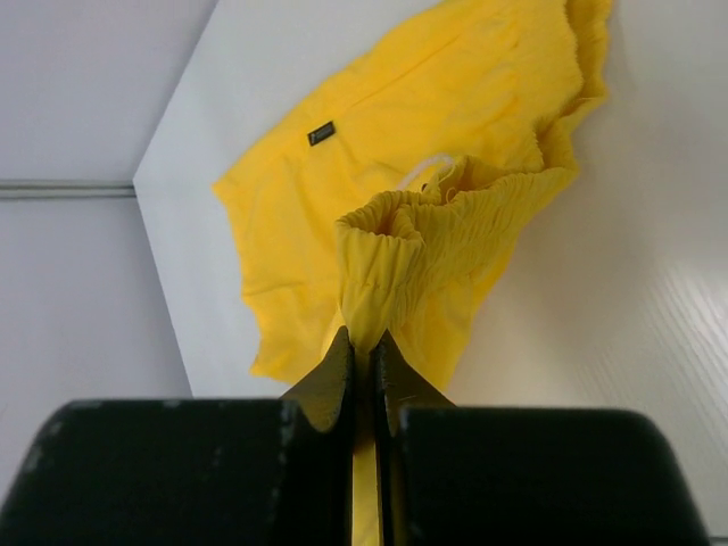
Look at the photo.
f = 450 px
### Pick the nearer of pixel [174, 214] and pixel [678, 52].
pixel [678, 52]

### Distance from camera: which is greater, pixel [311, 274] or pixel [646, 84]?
pixel [311, 274]

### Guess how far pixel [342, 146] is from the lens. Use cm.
46.5 centimetres

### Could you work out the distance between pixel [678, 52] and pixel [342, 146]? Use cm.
29.1 centimetres

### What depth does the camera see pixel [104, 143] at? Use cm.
80.9 centimetres

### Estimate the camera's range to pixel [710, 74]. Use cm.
26.4 centimetres

